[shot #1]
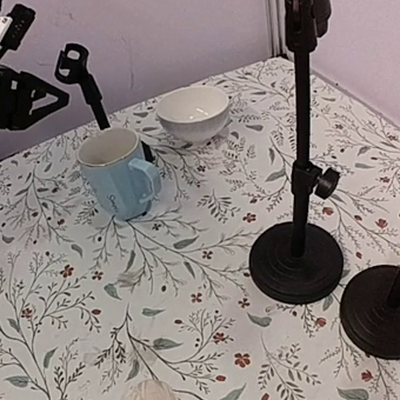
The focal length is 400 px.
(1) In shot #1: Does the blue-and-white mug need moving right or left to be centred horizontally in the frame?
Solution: Right
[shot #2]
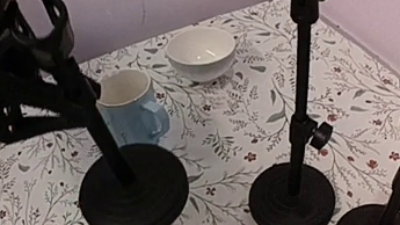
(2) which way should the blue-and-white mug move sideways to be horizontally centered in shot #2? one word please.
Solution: Right
